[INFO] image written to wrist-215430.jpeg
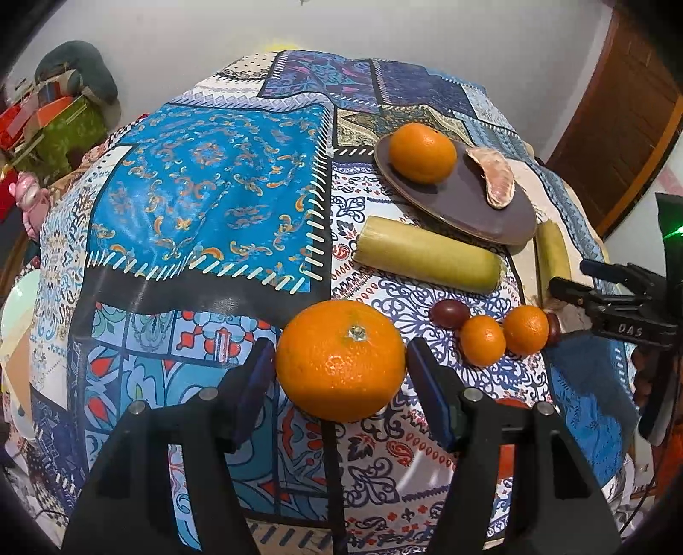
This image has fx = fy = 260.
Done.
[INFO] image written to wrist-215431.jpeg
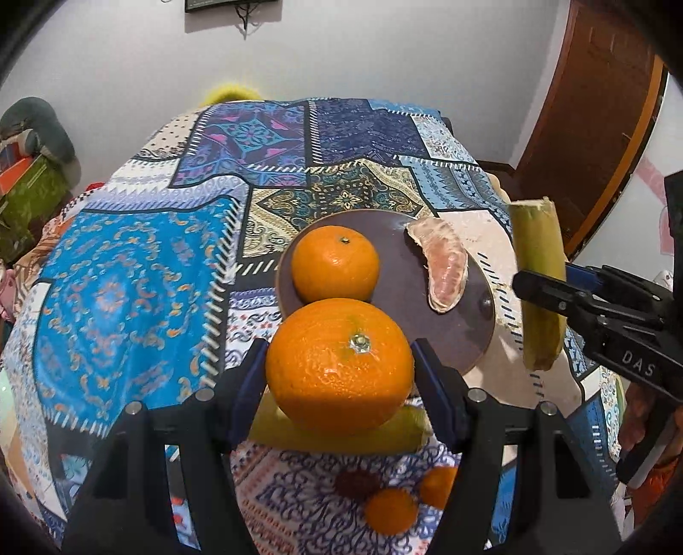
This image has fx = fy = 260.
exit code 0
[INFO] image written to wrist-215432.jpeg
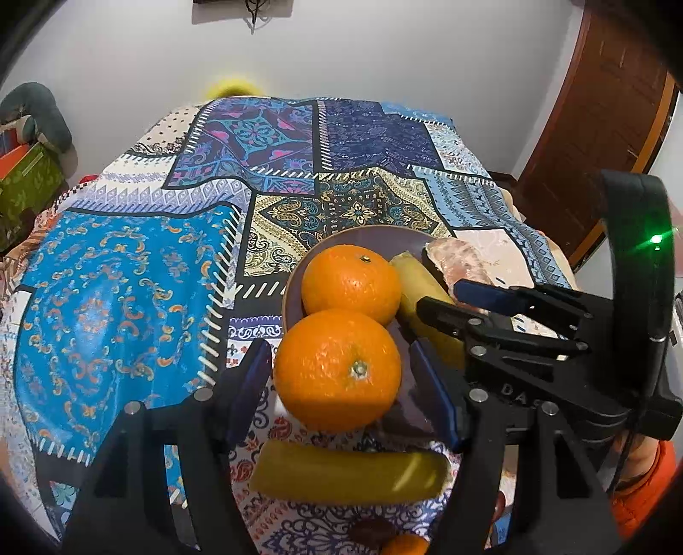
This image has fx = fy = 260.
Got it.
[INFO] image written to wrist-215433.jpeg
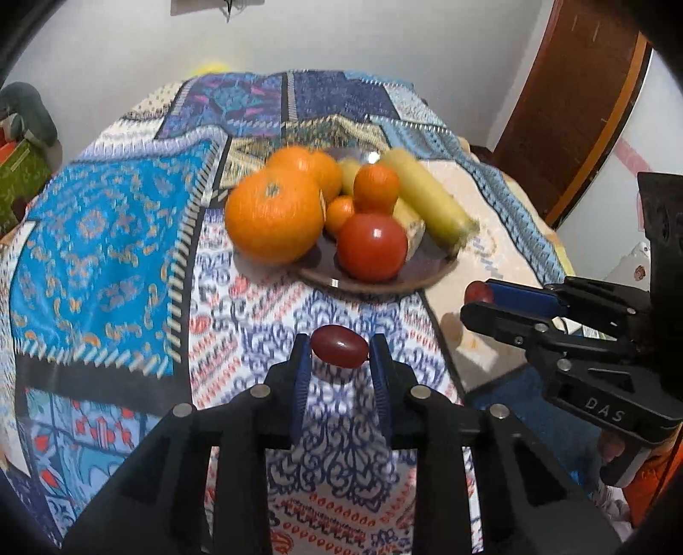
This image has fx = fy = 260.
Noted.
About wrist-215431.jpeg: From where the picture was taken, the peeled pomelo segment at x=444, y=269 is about 0.226m away.
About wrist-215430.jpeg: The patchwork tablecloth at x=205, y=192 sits 0.192m from the camera.
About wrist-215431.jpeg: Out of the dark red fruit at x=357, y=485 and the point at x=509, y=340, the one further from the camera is the point at x=509, y=340.
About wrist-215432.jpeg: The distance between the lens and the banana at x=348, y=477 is 0.107m.
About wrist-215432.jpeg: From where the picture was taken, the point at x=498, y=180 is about 1.786m away.
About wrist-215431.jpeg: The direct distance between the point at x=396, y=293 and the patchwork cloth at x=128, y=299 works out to 0.240m.
